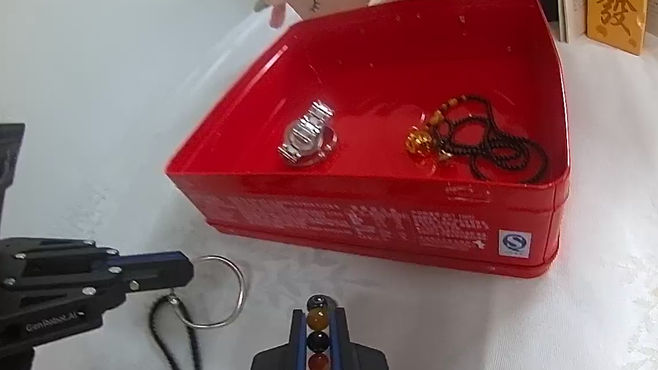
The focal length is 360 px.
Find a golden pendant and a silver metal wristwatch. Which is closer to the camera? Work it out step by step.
Golden pendant: pixel (469, 147), depth ≈ 22.3 cm
Silver metal wristwatch: pixel (309, 133), depth ≈ 28.1 cm
Comparison: 22.3 < 28.1
Answer: golden pendant
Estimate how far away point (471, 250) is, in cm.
16.3
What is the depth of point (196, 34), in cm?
121.9
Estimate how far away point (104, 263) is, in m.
0.181
